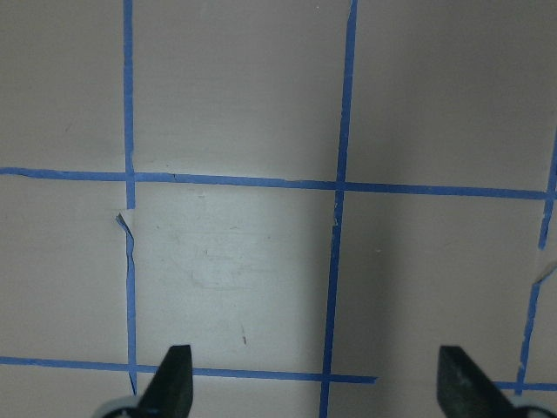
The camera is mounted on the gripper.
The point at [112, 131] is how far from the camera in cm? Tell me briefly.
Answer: Looks like 45.0 centimeters.
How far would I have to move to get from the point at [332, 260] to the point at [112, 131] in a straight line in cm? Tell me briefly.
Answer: Best guess: 29.1 centimeters.
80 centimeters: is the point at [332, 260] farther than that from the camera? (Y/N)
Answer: N.
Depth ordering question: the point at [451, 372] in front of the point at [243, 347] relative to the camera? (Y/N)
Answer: Y.
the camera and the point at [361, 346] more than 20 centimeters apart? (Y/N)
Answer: Y.
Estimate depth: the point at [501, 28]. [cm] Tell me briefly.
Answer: I'd estimate 42.9 centimeters.
